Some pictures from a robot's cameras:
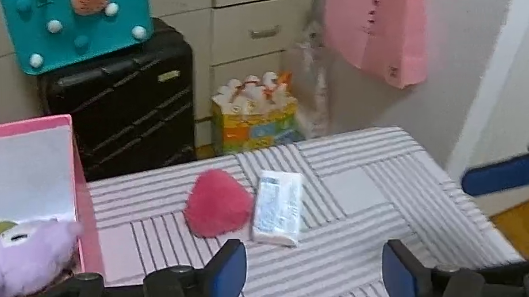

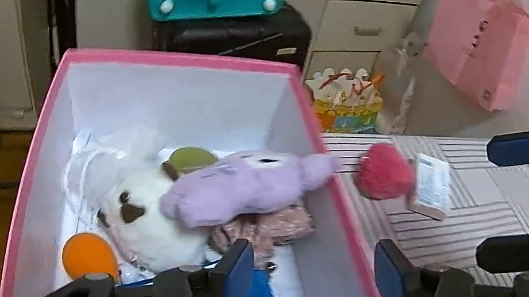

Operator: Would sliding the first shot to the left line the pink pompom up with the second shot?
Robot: No.
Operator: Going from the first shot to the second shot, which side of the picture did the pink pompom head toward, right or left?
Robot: Right.
